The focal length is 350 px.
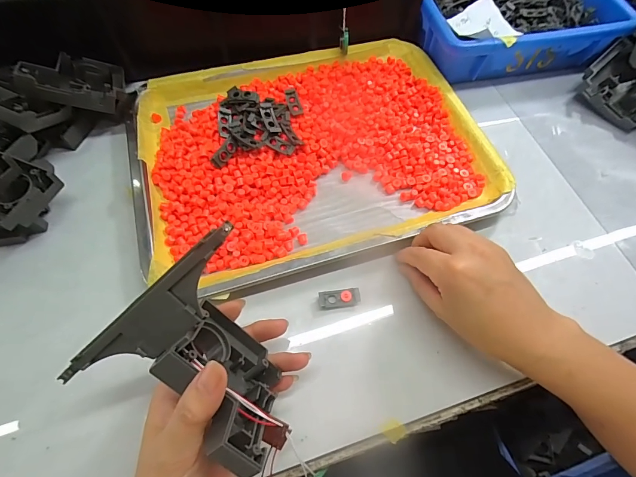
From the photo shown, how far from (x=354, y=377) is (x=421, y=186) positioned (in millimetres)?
191

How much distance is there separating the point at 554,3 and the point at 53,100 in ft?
1.938

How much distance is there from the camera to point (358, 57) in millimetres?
424

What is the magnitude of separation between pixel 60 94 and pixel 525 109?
1.641 ft

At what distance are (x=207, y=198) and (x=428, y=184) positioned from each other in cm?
21.4

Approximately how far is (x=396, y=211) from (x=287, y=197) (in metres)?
0.106

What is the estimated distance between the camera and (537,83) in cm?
43.9

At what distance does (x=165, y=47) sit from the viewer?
43.1 cm

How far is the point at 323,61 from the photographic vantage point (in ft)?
1.356

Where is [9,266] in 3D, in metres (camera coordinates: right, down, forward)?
(-0.266, 0.024, 0.299)

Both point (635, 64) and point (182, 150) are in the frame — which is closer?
point (182, 150)

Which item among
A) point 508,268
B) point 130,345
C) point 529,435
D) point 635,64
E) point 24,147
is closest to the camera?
point 130,345

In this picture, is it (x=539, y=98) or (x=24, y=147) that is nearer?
(x=24, y=147)

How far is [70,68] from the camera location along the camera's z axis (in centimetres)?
34.5

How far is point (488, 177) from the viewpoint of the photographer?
0.348 meters

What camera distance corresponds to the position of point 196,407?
0.178m

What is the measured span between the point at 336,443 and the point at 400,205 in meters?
0.213

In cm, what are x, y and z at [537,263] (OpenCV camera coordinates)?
(20.4, 2.3, 32.3)

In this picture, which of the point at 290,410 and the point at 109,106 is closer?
the point at 290,410

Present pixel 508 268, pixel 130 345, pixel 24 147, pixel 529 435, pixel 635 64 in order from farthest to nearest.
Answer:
pixel 529 435
pixel 635 64
pixel 24 147
pixel 508 268
pixel 130 345

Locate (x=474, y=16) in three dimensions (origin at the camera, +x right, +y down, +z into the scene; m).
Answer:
(0.188, -0.267, 0.417)

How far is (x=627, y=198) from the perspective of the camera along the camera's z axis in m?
0.364

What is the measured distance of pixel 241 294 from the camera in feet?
0.945
